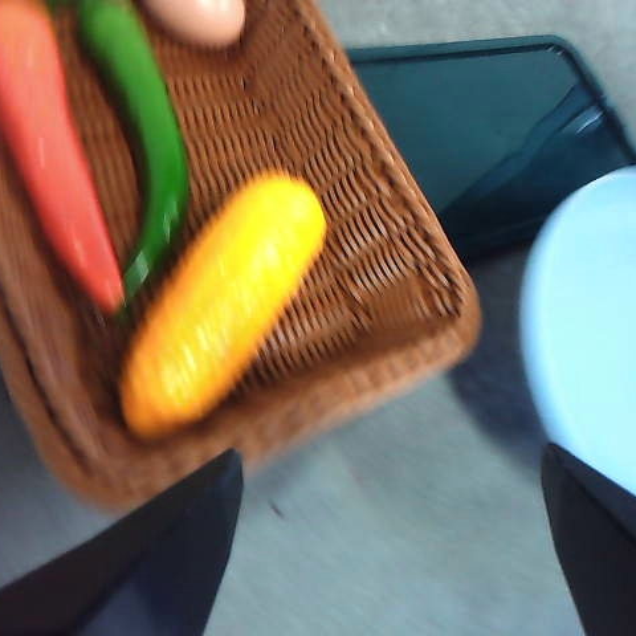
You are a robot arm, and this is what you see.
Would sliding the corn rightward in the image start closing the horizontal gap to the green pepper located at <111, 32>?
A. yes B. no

B

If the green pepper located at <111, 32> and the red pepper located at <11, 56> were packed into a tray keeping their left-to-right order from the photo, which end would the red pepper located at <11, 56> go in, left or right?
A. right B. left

B

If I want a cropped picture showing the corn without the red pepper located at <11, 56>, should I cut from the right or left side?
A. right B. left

B

